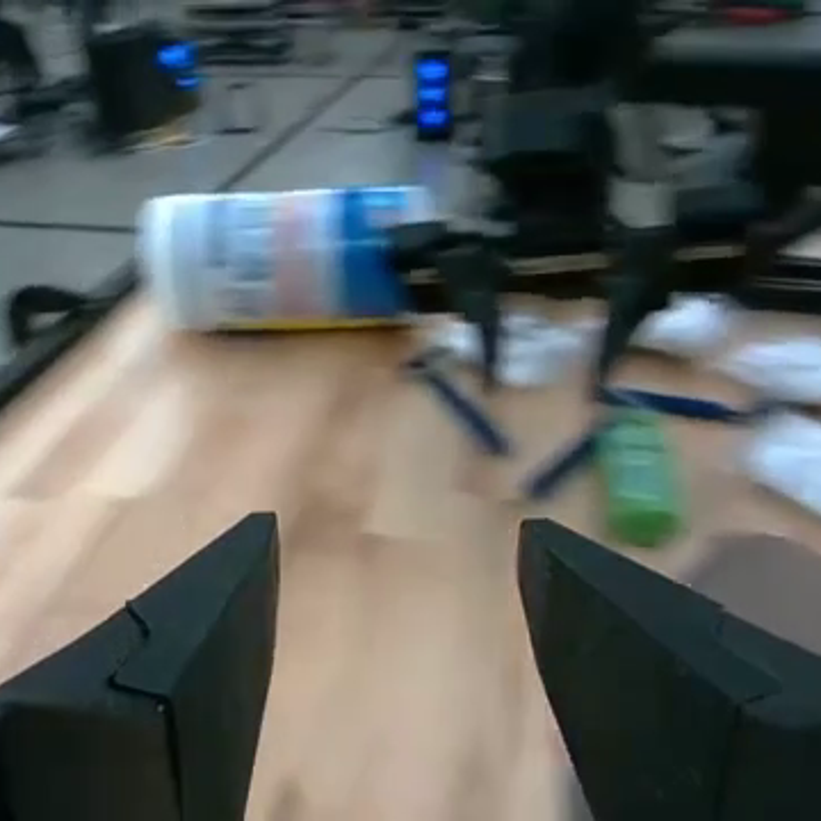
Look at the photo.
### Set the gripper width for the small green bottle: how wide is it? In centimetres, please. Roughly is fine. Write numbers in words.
four centimetres

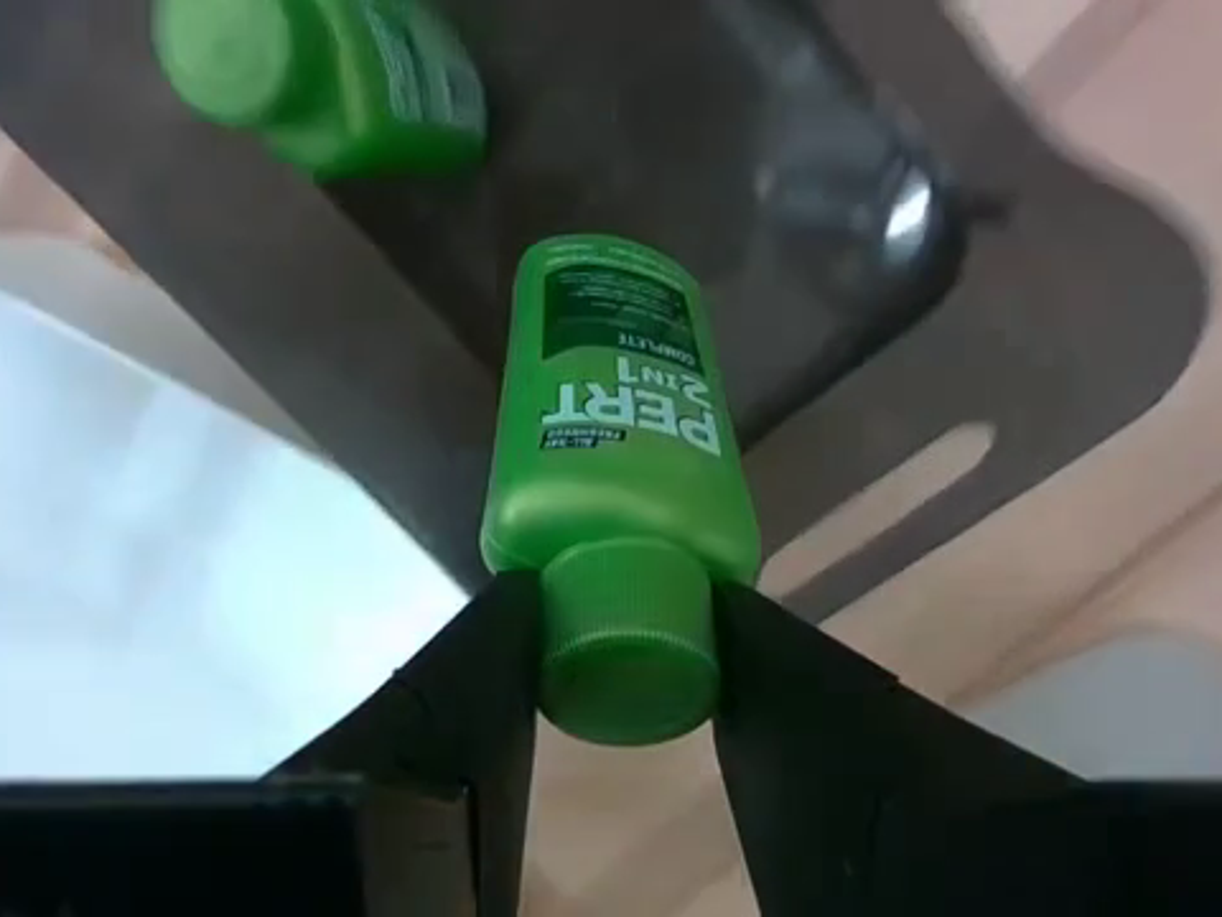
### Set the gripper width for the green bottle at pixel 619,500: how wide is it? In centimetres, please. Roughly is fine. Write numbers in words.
four centimetres

